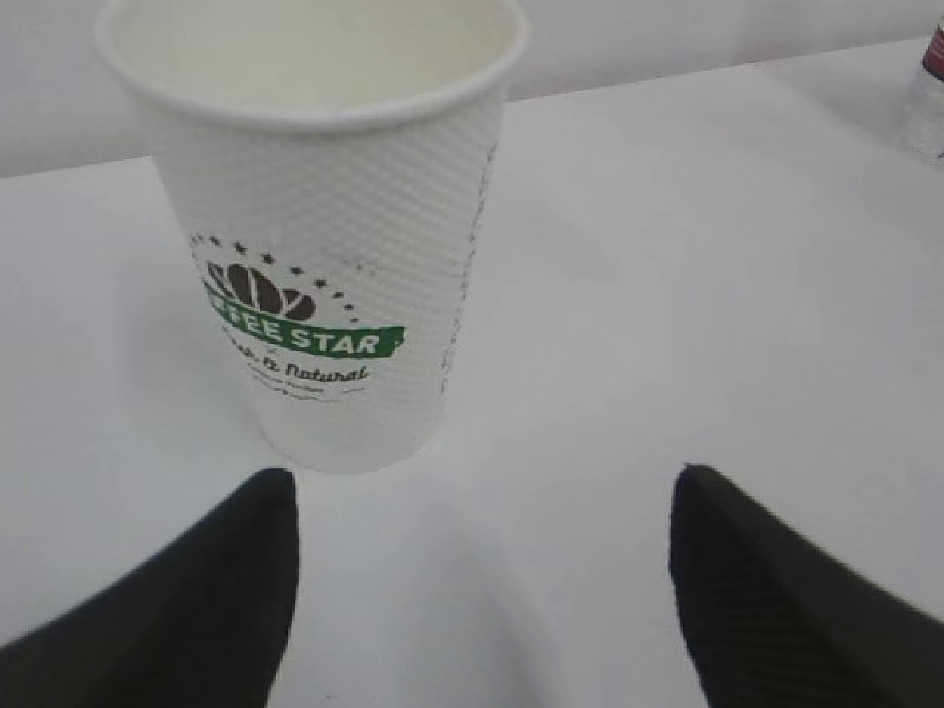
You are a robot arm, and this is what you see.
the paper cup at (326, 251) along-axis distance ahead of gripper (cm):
3.5
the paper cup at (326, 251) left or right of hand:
left
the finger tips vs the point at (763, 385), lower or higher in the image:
lower
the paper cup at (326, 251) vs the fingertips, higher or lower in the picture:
higher
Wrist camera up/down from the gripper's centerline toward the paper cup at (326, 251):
up
